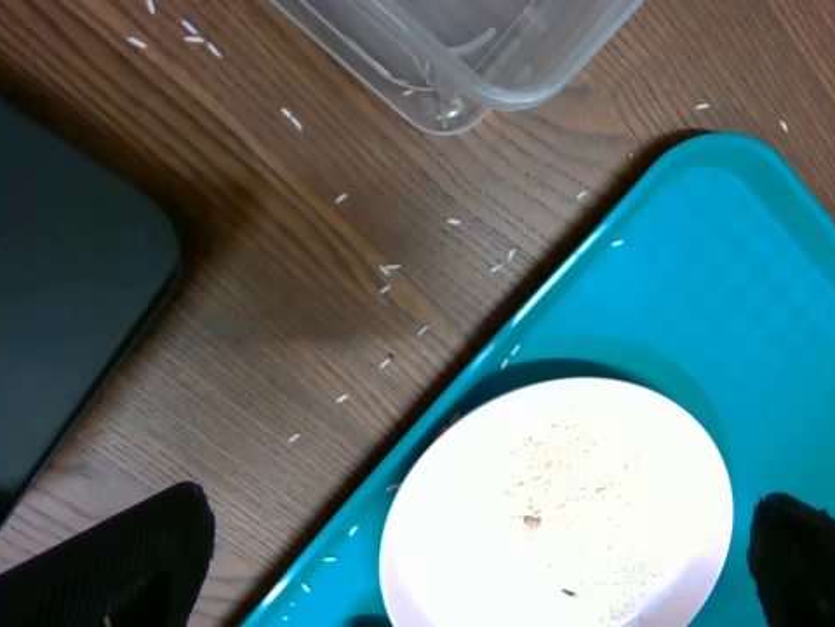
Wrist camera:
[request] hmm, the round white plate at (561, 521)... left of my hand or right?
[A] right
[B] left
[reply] [A]
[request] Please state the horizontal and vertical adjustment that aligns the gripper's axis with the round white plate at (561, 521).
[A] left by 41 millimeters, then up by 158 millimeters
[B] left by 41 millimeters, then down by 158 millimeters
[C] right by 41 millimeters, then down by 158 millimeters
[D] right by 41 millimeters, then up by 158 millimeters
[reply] [C]
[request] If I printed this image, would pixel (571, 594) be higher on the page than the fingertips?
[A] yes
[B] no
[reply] [B]
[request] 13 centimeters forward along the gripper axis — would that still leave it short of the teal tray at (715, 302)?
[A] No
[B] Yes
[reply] [B]
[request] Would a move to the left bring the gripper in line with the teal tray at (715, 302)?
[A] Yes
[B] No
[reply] [B]
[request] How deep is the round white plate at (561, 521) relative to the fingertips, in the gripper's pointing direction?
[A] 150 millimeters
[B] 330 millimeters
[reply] [A]
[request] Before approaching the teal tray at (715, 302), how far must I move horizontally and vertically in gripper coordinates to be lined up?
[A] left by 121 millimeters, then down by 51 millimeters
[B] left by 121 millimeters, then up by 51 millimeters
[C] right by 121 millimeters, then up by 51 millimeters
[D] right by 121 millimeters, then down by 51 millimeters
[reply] [D]
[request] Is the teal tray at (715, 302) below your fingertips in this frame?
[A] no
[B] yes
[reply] [A]
